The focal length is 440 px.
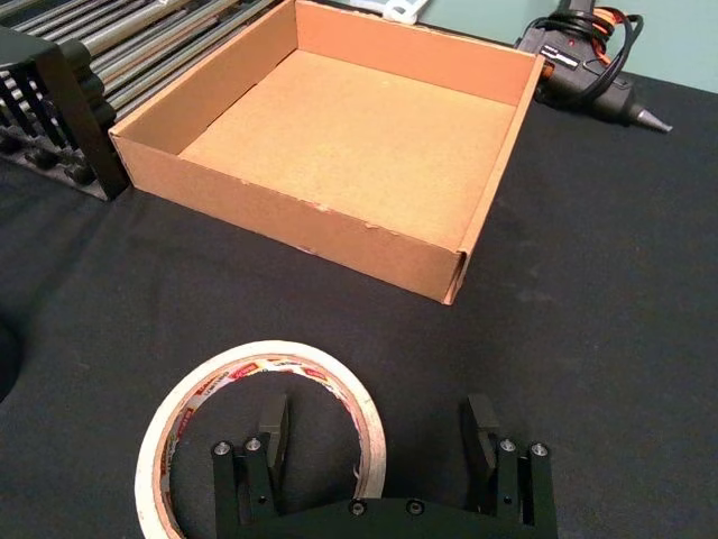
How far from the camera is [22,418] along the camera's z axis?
0.180m

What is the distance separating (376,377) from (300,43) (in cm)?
30.1

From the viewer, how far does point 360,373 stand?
7.70 inches

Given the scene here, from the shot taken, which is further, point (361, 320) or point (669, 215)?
point (669, 215)

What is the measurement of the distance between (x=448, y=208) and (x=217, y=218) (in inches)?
5.25

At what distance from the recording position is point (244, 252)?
0.236m

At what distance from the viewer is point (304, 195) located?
26.4 cm

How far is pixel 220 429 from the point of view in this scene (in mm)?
180

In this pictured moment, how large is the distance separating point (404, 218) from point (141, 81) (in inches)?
6.65

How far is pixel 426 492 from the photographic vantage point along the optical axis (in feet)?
0.548

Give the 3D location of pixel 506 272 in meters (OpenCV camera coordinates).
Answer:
(0.076, -0.002, 0.233)

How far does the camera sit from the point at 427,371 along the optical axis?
197mm

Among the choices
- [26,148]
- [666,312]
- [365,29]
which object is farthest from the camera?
[365,29]

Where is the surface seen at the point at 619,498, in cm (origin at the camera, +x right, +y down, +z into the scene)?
(9.9, 8.5, 16.7)

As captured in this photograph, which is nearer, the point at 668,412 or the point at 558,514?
the point at 558,514

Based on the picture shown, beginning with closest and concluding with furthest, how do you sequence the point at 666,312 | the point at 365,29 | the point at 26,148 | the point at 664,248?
the point at 666,312, the point at 664,248, the point at 26,148, the point at 365,29

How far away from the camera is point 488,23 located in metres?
0.389

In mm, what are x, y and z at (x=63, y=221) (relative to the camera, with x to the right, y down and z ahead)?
(-168, -31, 246)

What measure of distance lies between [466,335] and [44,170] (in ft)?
0.875

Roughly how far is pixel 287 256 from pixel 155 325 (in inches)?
2.85

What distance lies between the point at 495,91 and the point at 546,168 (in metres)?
0.082

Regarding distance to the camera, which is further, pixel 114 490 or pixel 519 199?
pixel 519 199

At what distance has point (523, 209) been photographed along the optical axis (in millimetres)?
263
